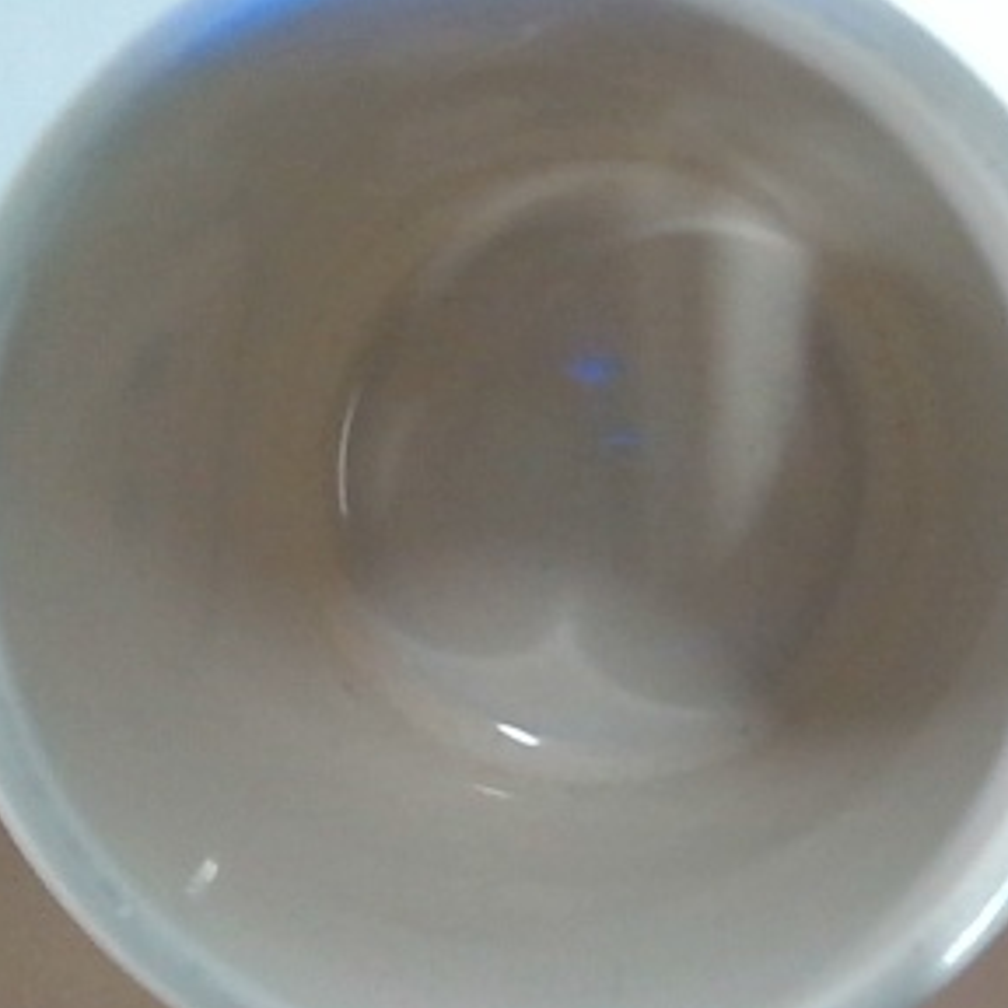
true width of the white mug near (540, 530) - 9.7 cm
